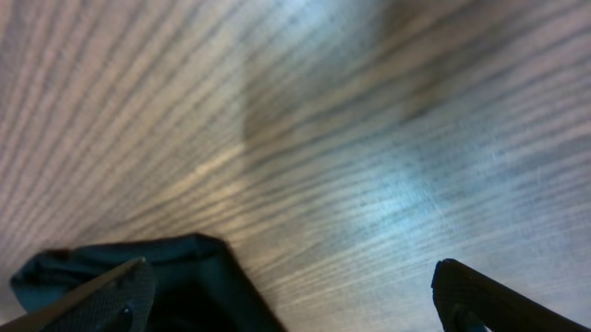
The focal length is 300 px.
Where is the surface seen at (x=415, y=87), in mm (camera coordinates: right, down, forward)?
(49, -31, 119)

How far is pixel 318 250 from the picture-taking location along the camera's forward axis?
0.18m

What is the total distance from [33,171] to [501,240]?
28.5cm

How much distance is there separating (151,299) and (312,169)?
87 millimetres

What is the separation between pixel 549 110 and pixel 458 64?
39 mm

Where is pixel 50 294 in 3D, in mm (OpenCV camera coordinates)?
(-228, 123, 279)

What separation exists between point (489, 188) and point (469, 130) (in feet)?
0.10

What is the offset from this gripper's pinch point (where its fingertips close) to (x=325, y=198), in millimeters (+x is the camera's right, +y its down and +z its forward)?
(17, -17, 61)

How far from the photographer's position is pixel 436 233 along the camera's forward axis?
0.15 metres

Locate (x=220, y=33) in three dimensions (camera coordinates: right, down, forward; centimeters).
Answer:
(-3.1, -5.6, 12.6)

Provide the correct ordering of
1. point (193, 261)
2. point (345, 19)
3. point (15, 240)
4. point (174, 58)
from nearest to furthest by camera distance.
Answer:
point (345, 19), point (174, 58), point (193, 261), point (15, 240)

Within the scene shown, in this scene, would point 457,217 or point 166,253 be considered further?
point 166,253

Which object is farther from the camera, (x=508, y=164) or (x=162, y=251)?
(x=162, y=251)

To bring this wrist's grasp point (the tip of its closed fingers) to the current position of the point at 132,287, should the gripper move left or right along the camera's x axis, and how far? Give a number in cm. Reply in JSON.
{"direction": "left", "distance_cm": 4.5}

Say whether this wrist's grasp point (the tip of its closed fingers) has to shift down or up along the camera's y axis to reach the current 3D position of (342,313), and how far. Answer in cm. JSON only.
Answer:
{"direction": "down", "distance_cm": 6.5}

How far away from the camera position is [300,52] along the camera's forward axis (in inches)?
4.82

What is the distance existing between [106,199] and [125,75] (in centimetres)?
9.4

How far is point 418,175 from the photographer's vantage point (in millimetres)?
138

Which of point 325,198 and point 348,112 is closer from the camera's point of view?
point 348,112

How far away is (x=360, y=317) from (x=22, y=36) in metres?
0.25

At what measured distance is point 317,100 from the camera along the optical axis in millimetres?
131

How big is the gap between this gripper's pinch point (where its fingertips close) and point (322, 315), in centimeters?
13.3

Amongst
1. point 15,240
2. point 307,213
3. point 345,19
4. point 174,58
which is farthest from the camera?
point 15,240

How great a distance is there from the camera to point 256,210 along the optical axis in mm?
172

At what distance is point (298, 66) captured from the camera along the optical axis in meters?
0.13

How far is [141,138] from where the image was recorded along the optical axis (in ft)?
0.54

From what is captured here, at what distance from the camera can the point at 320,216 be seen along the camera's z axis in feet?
0.53
